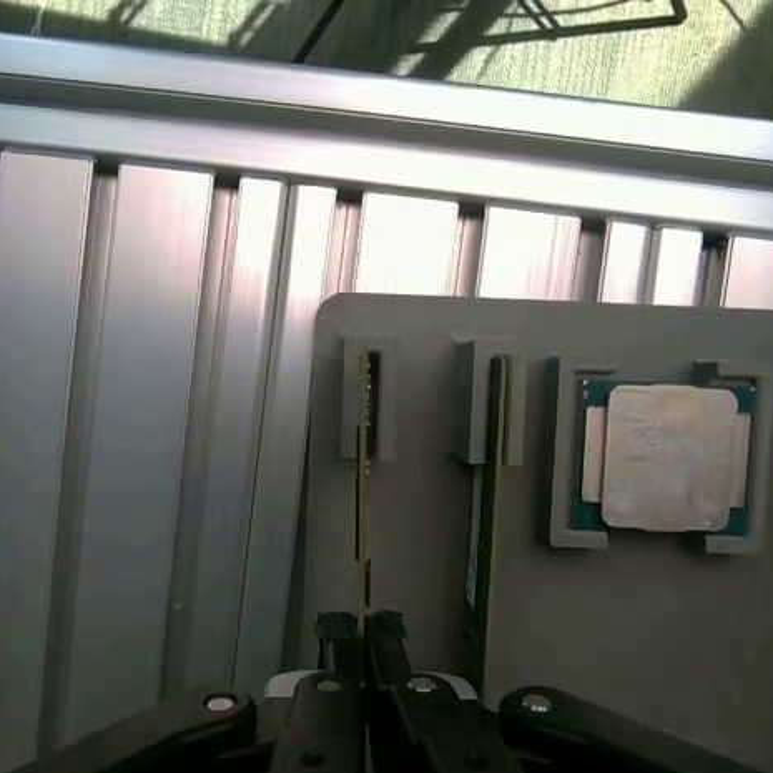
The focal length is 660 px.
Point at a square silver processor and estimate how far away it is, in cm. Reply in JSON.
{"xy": [669, 457], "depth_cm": 19.3}
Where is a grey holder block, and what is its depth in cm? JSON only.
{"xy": [617, 640], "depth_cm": 20.8}
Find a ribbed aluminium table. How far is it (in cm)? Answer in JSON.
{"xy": [37, 499], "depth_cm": 21.6}
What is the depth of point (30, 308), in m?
0.21
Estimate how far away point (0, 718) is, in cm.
21.9
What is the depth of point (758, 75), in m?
1.01
